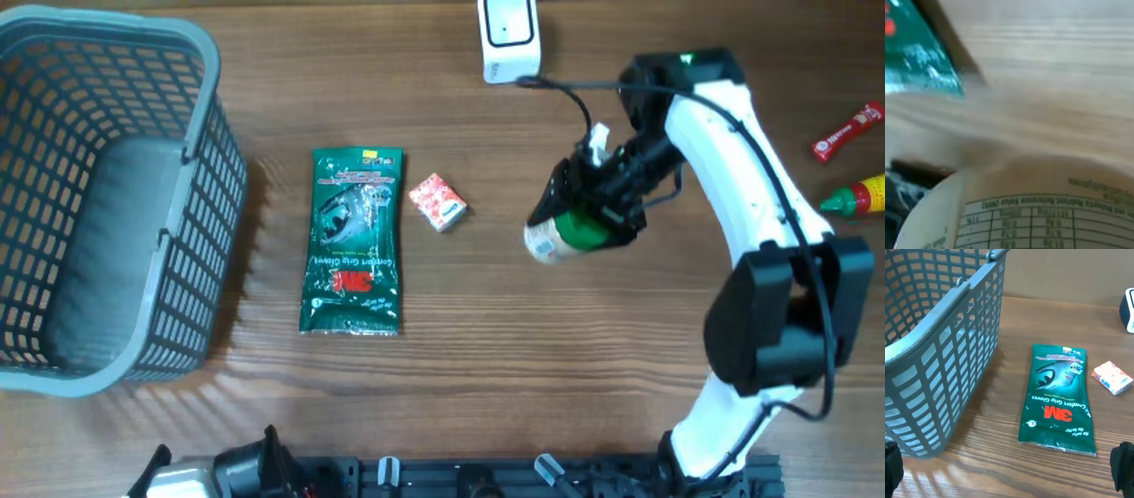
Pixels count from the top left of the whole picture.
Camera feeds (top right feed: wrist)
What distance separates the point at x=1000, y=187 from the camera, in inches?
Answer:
Estimated at 3.1 inches.
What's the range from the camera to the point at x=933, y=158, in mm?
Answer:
I'd say 530 millimetres.
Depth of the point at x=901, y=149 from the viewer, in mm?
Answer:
Maybe 572 millimetres.
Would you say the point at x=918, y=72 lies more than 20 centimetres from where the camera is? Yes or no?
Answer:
Yes
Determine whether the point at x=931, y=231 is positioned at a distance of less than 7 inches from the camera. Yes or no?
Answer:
Yes
